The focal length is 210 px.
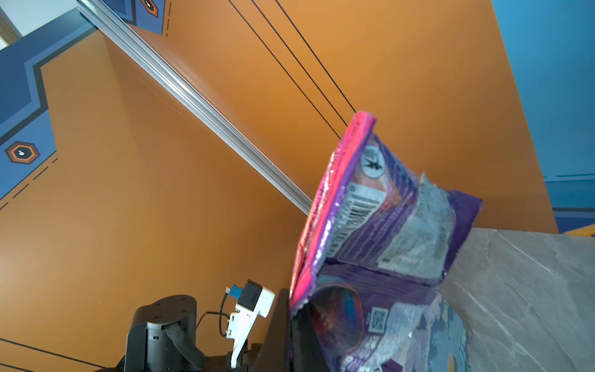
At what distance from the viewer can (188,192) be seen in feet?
2.025

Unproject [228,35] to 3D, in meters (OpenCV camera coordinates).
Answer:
(-0.121, -0.264, 0.404)

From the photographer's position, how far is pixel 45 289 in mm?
444

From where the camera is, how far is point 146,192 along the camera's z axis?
0.561m

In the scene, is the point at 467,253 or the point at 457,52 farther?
the point at 467,253

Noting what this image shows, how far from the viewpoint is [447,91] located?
0.290 meters

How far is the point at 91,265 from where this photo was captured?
48.8cm

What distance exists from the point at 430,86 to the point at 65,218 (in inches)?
29.82

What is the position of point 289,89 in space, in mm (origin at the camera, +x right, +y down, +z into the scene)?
(-4, -179, 435)

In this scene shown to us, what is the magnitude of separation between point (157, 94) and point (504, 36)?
71.8cm

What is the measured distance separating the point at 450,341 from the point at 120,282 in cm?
69.2

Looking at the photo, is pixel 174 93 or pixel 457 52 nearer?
pixel 457 52

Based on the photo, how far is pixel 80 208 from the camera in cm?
48.4

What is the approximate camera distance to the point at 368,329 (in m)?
0.094

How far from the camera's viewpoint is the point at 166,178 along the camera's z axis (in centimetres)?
58.9

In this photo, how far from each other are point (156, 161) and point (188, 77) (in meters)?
0.238

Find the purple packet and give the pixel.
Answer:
(395, 219)

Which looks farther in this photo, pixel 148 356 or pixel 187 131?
pixel 187 131
